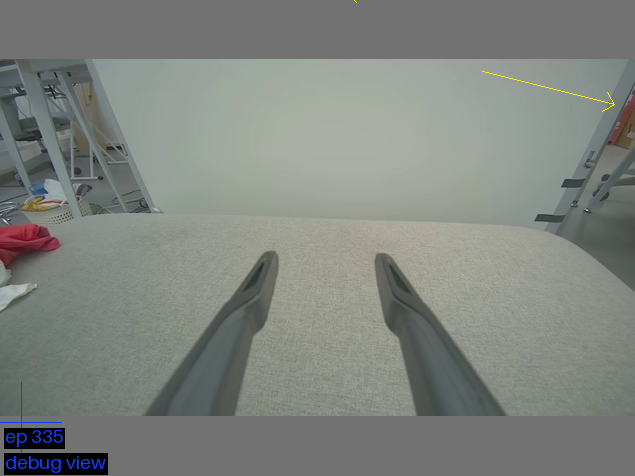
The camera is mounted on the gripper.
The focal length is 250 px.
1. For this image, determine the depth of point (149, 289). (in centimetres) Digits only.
31
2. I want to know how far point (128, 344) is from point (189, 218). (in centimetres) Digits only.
30
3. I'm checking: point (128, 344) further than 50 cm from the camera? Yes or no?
No.
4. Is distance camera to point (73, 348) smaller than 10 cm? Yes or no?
No.
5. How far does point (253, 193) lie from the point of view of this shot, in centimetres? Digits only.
72
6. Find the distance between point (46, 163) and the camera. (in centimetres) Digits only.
199
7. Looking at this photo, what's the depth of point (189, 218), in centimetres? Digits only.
49
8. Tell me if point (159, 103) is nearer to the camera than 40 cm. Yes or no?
No.
